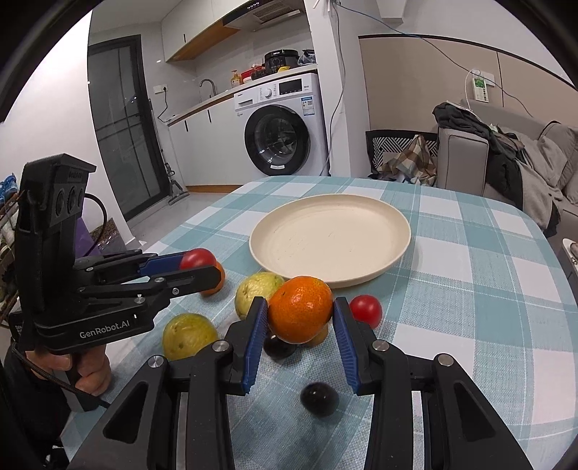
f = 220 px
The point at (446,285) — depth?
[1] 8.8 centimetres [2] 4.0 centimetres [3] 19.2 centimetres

3

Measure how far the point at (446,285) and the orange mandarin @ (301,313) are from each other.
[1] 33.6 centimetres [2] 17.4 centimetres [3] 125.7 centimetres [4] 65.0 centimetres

2

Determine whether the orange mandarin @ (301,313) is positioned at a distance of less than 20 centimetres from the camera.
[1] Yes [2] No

1

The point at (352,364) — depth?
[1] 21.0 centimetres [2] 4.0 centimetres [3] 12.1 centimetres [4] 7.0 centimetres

4

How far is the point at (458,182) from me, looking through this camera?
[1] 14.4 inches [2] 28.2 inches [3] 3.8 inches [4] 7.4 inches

2

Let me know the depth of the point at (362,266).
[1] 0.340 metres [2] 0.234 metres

2

